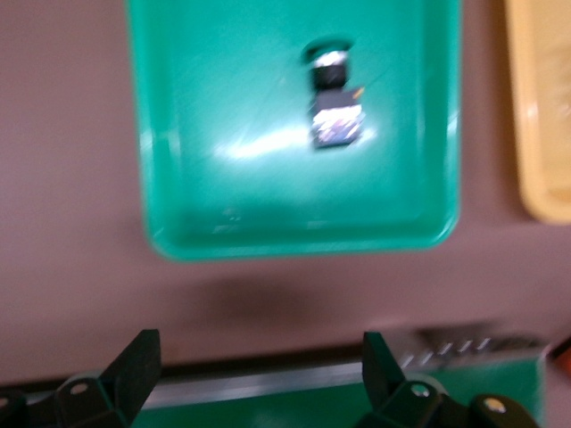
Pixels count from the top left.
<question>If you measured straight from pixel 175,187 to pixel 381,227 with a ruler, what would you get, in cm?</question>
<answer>17.8</answer>
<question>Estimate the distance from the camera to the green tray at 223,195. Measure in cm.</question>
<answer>29.5</answer>
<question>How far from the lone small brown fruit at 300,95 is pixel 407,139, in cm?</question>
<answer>can't see any lone small brown fruit</answer>
